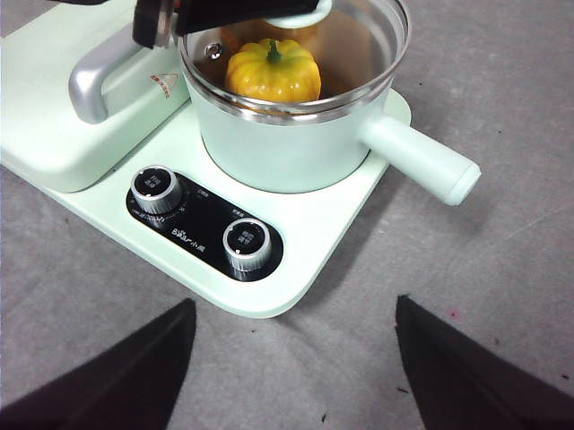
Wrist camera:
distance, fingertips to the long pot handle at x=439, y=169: 17.4 cm
